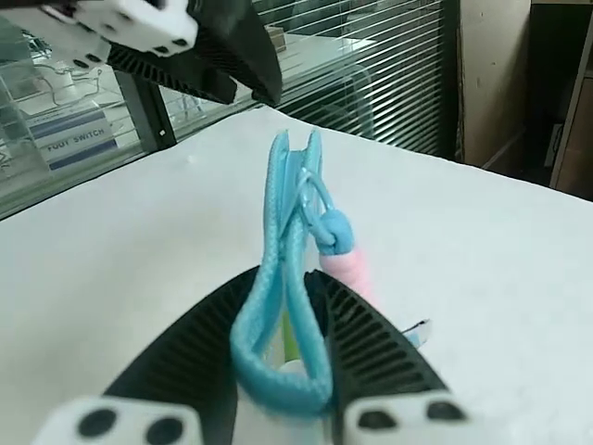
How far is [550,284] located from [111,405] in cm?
30.0

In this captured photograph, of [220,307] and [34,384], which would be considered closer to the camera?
[220,307]

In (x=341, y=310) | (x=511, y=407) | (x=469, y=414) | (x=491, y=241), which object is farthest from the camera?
(x=491, y=241)

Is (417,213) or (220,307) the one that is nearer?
(220,307)

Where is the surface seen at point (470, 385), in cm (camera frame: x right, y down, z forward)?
(9.8, 9.6, 24.9)

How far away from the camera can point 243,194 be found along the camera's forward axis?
394 millimetres

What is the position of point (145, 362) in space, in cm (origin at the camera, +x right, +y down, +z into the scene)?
(-3.4, 3.0, 9.0)

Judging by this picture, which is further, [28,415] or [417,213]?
[417,213]

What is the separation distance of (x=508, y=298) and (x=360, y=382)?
0.788 feet

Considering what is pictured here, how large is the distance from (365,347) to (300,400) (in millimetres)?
19

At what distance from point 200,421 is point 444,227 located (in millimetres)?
293

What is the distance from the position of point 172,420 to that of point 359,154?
0.365 meters

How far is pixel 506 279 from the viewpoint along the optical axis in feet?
0.978

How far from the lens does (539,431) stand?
0.228 metres

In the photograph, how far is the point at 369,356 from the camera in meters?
0.093

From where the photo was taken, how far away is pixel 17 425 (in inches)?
10.37

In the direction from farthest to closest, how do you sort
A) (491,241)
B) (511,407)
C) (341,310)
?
(491,241), (511,407), (341,310)

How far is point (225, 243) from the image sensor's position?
13.83 inches

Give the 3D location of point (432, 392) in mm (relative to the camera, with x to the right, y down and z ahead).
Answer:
(25, 33, 81)

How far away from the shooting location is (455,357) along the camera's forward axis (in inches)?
10.32

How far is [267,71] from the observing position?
192mm

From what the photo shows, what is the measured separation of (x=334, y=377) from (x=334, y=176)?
31.6 cm

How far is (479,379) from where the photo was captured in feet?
0.824
